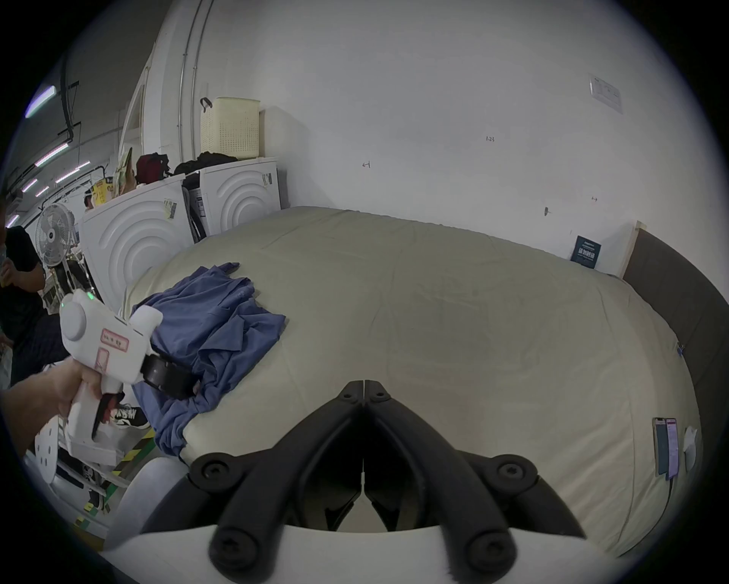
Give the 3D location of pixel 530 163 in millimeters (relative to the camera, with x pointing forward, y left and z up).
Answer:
(700, -790, 612)

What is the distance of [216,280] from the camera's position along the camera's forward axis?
0.470m

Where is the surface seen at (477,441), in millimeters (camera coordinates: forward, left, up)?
(199, -139, -182)

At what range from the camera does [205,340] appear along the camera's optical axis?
318mm

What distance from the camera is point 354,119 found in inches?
38.26

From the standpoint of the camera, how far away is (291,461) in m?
0.049

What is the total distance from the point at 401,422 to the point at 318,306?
1.193 feet

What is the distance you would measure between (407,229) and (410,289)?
0.465 metres

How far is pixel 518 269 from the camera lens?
575 millimetres

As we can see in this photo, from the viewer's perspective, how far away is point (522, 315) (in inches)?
15.23

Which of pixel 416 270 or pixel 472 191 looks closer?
pixel 416 270

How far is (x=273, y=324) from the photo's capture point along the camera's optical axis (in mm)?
354

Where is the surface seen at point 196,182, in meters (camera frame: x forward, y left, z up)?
(0.785, 0.860, 0.561)

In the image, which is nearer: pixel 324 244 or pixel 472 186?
pixel 324 244

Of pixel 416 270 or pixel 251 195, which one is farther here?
pixel 251 195

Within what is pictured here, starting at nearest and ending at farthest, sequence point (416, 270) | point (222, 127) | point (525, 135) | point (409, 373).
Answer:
point (409, 373) → point (416, 270) → point (525, 135) → point (222, 127)

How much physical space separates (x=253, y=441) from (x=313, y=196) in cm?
143.6

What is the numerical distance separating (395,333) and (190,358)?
37.0 centimetres

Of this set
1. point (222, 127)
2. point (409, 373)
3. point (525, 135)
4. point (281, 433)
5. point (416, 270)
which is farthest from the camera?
point (222, 127)

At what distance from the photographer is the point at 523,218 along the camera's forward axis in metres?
0.847

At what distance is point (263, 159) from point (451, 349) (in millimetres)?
1417

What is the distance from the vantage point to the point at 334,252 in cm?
63.7

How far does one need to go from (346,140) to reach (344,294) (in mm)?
1084
